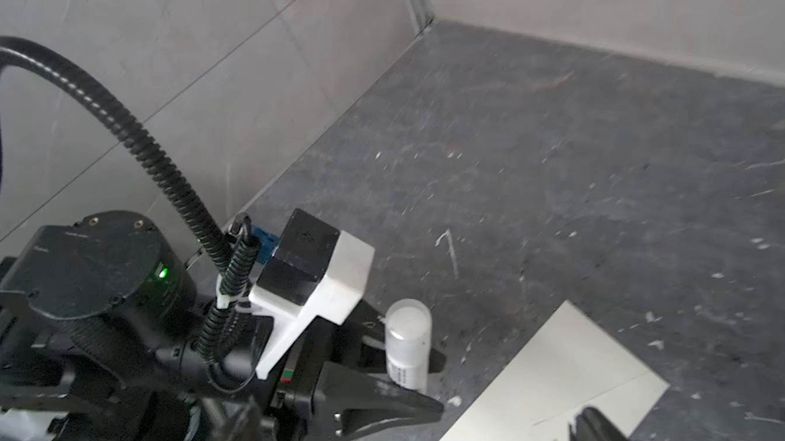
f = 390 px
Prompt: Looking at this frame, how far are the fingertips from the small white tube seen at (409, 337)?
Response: approx 0.125 metres

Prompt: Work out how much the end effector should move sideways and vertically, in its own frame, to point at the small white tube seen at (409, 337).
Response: left 0.003 metres, then down 0.075 metres

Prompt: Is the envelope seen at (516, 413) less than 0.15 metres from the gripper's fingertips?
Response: nope

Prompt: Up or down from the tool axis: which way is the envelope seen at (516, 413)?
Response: down

